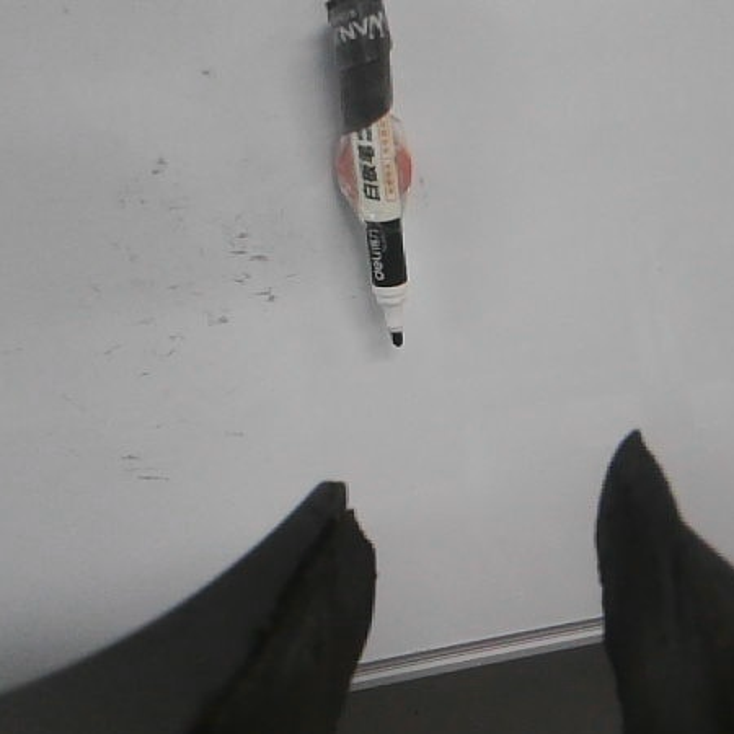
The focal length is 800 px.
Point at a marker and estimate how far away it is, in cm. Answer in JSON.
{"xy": [372, 163], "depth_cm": 30.0}
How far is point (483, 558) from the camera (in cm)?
42.8
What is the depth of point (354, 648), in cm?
11.1
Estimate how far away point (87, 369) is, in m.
0.345
